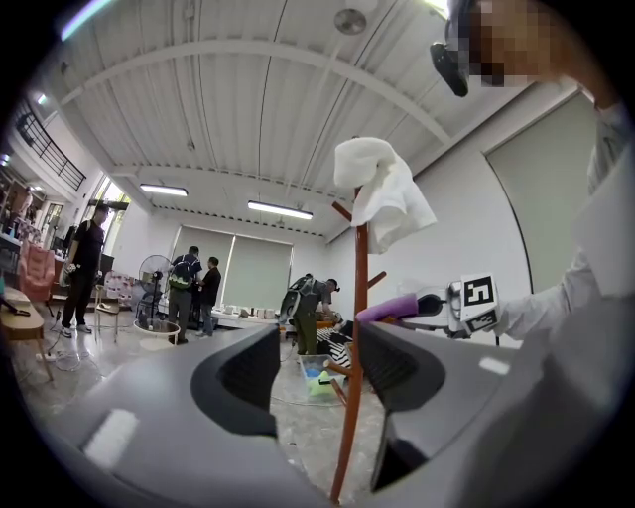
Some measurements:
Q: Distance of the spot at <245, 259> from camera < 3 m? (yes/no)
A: no
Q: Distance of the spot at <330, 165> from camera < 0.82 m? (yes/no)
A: no
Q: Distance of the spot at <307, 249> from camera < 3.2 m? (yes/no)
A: no
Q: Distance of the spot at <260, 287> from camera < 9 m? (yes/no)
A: yes
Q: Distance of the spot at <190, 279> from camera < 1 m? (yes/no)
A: no
